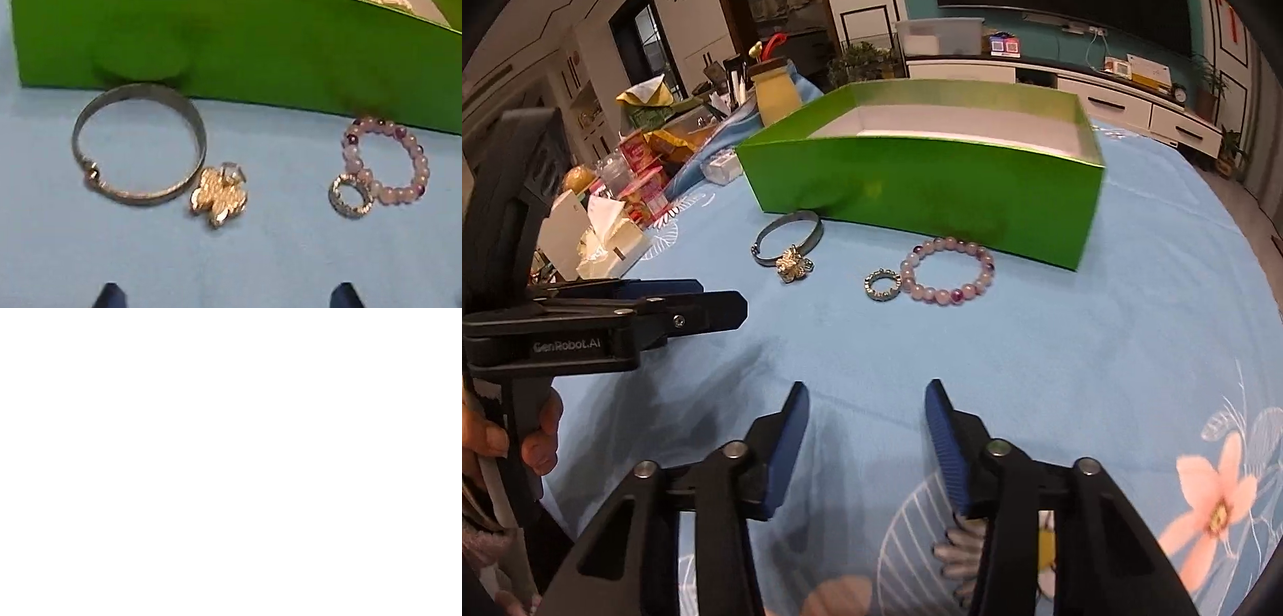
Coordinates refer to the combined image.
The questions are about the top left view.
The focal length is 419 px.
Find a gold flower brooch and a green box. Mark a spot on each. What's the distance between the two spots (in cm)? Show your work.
Gold flower brooch: at (219, 198), depth ≈ 16.2 cm
Green box: at (248, 37), depth ≈ 17.4 cm
Difference across the image ≈ 7.0 cm
Depth difference = 17.4 - 16.2 = 1.2 cm
Total distance = √(difference across the image² + depth difference²) = √(7.0² + 1.2²) = 7.1 cm
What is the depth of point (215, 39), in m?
0.174
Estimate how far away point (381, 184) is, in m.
0.204
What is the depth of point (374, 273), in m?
0.174
